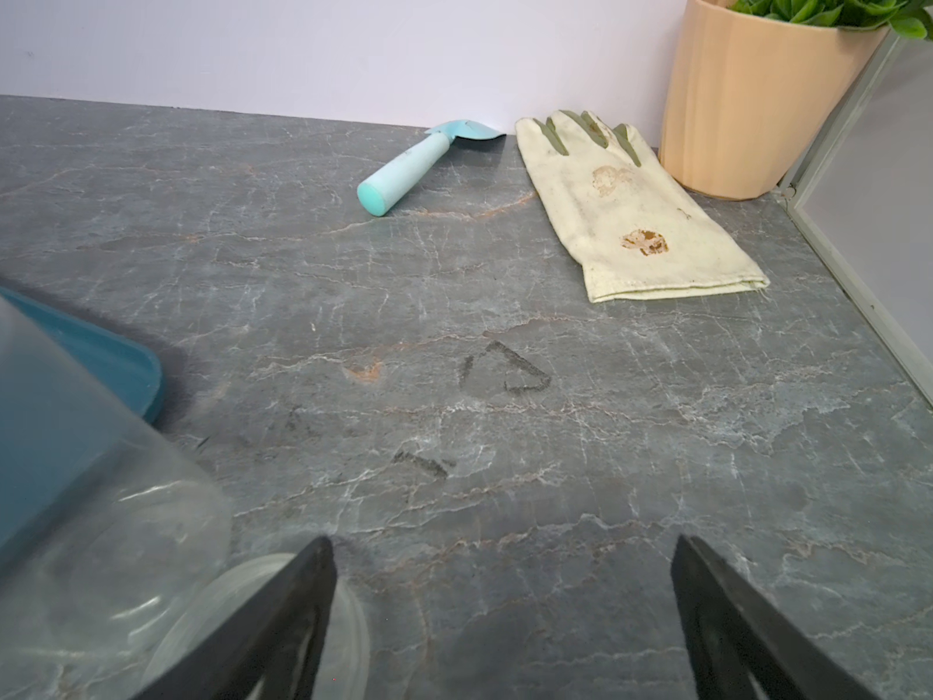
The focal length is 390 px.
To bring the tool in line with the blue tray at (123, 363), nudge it left.
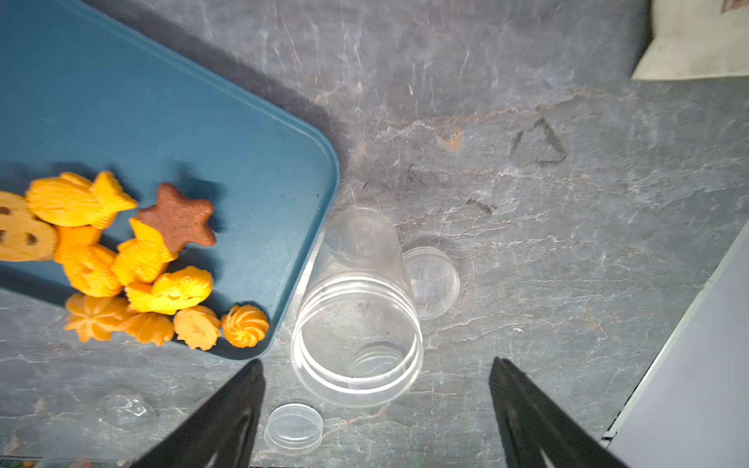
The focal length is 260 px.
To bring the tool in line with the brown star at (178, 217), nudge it left.
